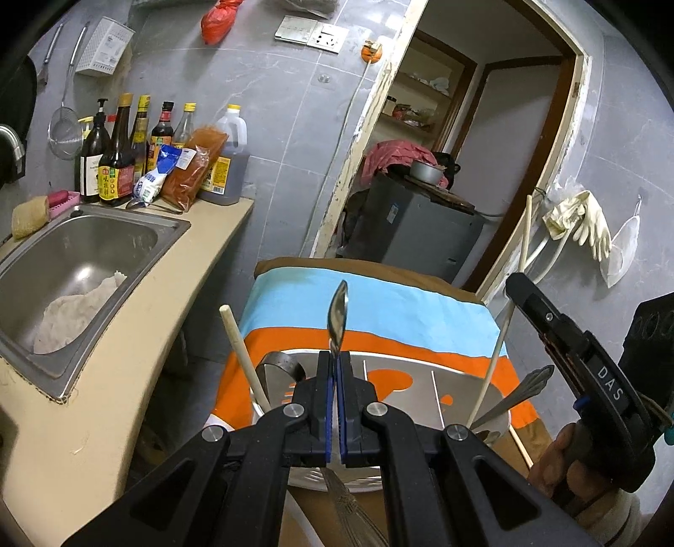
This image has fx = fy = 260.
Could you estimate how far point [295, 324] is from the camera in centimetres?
32.9 centimetres.

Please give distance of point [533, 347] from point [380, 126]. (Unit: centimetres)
180.2 centimetres.

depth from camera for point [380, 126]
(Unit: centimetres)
167.8 centimetres.

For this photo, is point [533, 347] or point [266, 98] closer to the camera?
Point [266, 98].

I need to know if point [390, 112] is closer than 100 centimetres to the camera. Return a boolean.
False

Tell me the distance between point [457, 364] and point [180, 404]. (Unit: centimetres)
93.0 centimetres.

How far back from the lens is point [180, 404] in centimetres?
78.8 centimetres.

